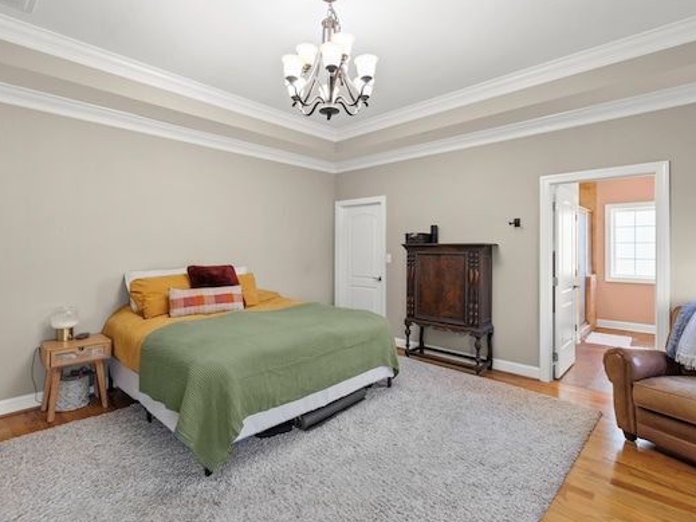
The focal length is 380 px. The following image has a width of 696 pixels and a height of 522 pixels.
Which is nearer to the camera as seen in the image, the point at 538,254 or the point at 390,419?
the point at 390,419

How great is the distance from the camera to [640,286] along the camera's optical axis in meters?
6.24

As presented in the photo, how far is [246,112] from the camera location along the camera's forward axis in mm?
3968

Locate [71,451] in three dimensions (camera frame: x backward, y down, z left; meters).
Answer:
(-2.44, 1.26, 1.83)

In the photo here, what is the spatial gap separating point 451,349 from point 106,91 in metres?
4.35

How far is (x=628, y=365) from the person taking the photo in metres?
2.67

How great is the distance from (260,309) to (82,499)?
207 cm

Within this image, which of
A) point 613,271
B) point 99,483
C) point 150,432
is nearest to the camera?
point 99,483

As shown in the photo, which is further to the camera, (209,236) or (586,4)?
(209,236)

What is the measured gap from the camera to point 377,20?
8.55 feet

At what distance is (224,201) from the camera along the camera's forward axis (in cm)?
440

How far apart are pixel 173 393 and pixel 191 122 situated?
8.82 ft

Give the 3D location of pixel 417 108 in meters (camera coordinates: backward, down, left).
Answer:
(-4.08, -1.65, -0.74)

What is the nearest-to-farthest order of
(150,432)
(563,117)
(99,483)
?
(99,483)
(150,432)
(563,117)

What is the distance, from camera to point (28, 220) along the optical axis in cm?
305

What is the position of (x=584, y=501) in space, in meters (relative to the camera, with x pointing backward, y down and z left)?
(-2.11, 1.29, -1.27)

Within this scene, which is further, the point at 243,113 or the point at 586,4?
the point at 243,113

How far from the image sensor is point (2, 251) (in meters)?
2.93

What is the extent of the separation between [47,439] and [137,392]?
23.7 inches

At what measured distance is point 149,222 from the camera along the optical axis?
149 inches

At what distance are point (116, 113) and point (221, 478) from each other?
3.28 meters

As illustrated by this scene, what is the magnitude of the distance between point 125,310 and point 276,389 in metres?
1.94

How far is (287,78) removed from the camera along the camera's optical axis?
2310mm
